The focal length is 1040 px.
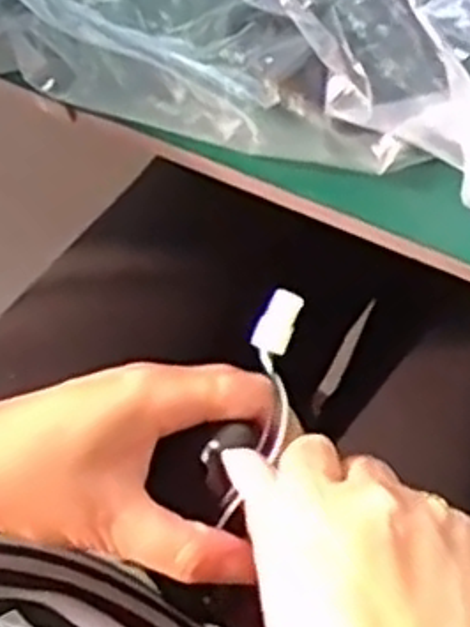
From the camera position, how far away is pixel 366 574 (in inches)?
13.41

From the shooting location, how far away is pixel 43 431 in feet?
1.30

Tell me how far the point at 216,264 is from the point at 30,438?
173 millimetres

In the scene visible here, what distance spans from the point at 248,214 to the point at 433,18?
20.7 centimetres

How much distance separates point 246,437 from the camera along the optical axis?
1.337ft

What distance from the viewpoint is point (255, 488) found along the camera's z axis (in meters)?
0.38

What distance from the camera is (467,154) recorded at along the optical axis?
1.155 feet

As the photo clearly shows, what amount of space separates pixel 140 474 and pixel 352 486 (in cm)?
8.3

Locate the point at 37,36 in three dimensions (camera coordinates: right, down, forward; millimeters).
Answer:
(-77, -108, 407)

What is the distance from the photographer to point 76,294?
564mm

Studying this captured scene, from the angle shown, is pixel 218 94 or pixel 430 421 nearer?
pixel 218 94

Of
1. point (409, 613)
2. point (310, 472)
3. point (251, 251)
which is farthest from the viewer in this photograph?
point (251, 251)

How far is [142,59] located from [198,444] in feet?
0.50

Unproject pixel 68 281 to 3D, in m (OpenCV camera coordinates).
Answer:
(-0.089, -0.018, 0.567)

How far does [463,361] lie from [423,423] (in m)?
0.04

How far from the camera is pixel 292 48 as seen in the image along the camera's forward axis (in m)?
0.40

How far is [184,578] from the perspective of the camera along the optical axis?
0.39 m

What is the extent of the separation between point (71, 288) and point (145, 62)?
0.615 ft

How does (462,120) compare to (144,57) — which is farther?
(144,57)

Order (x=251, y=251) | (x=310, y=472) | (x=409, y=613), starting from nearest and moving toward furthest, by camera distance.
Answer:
(x=409, y=613) → (x=310, y=472) → (x=251, y=251)

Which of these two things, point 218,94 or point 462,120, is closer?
point 462,120

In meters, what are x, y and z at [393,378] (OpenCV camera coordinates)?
(0.087, 0.036, 0.572)

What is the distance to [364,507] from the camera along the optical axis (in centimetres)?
35.1
